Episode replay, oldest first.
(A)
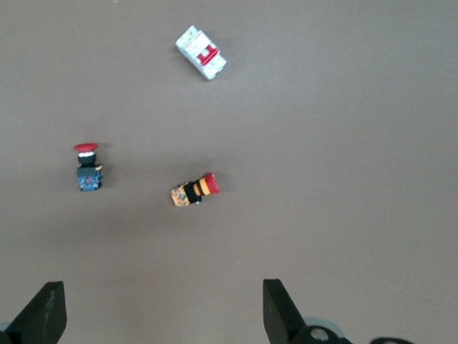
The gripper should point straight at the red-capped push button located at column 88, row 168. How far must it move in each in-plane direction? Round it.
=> Left: 6 in, up: 0 in
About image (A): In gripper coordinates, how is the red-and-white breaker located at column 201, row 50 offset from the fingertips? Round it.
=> Right: 1 in, up: 7 in, forward: 14 in
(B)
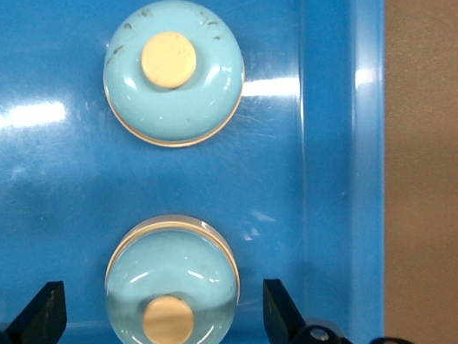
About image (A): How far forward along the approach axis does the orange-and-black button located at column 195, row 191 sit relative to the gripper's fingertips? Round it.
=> 16 in
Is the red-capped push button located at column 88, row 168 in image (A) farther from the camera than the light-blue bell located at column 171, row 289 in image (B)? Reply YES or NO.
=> YES
